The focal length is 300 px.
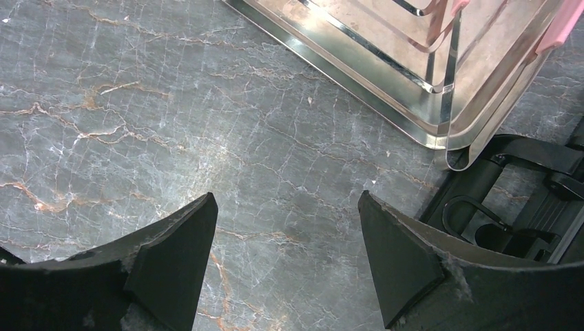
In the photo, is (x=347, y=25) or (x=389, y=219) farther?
(x=347, y=25)

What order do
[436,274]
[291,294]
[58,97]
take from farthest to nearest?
1. [58,97]
2. [291,294]
3. [436,274]

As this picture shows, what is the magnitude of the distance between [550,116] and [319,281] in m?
0.21

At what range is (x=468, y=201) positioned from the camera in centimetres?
19.7

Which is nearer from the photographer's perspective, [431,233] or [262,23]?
[431,233]

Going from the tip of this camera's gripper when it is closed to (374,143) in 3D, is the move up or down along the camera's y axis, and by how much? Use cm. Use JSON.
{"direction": "up", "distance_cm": 3.4}

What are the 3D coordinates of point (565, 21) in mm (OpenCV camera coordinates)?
(184, -97, 199)

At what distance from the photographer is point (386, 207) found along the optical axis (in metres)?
0.12

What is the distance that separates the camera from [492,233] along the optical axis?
7.76 inches

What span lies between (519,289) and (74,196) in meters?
0.28

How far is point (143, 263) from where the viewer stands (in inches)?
2.91

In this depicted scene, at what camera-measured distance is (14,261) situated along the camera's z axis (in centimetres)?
23.7

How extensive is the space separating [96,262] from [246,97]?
18.7 cm

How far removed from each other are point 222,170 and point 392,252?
159 mm

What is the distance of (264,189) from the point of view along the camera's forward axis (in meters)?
0.23

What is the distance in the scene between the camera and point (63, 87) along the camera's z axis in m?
0.25

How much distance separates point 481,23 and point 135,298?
283mm

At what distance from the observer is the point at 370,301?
0.723 ft

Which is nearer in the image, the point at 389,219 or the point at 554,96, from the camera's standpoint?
the point at 389,219

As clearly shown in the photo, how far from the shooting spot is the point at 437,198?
0.701ft

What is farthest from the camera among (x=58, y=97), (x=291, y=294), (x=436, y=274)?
(x=58, y=97)

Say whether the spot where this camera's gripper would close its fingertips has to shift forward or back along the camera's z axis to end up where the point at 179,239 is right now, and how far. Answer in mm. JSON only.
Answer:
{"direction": "back", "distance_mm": 51}

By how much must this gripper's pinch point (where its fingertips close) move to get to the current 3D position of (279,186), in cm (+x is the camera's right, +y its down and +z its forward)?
(-0.7, -0.1, 8.1)

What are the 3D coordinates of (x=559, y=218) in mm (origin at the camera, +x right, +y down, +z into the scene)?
(161, 31, 176)

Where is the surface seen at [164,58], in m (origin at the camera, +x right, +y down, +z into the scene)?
(-0.104, -0.089, 0.243)

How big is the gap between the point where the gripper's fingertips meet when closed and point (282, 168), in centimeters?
8.3
